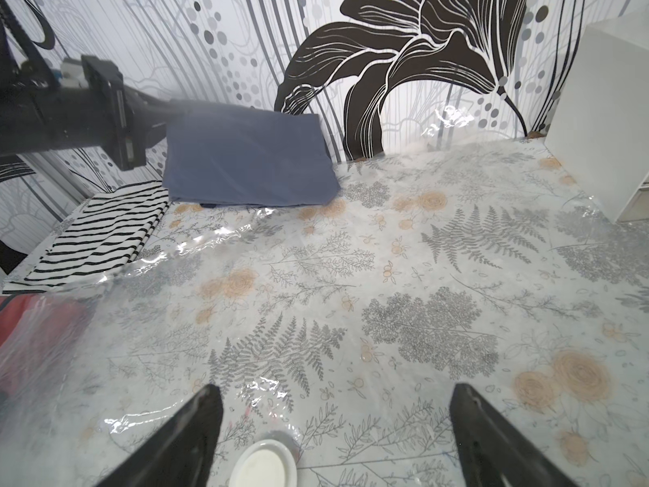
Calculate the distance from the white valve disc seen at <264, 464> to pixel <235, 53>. 50.8 cm.
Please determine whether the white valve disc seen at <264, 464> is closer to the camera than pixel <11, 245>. Yep.
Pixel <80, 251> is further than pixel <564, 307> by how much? 24.2 cm.
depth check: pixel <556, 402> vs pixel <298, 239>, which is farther Pixel <298, 239>.
